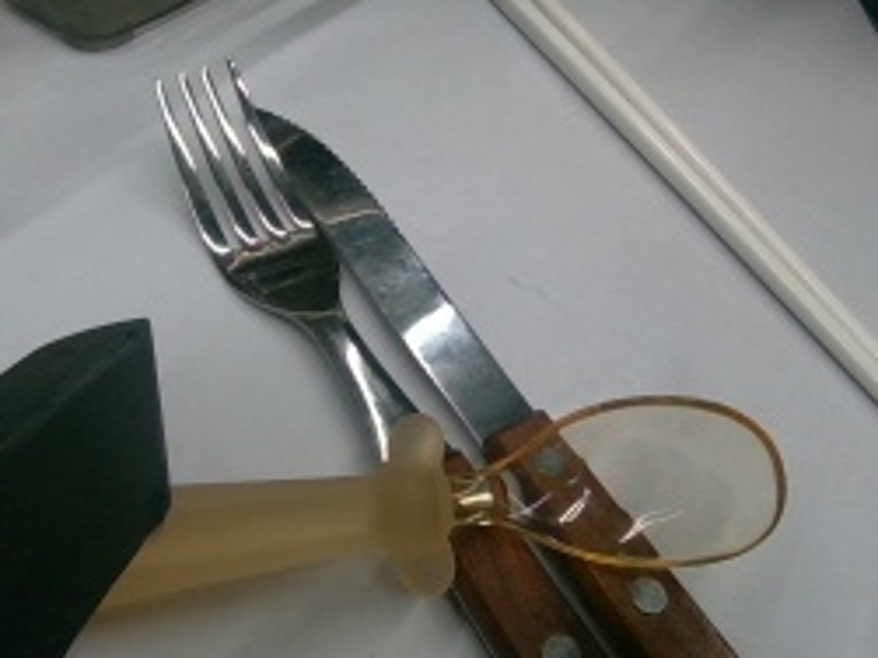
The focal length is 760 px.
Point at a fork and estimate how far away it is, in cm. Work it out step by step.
Location: (267, 250)
Endpoints: (235, 288), (325, 241)
Size in pixels = √((325 − 235)² + (288 − 241)²) = 102 px
Real size ≈ 2.2 cm
Distance = focal length × real size ÷ size in pixels = 760 × 2.2 ÷ 102 = 16.4 cm
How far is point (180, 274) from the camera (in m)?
0.158
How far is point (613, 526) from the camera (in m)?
0.122
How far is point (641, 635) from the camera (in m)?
0.112
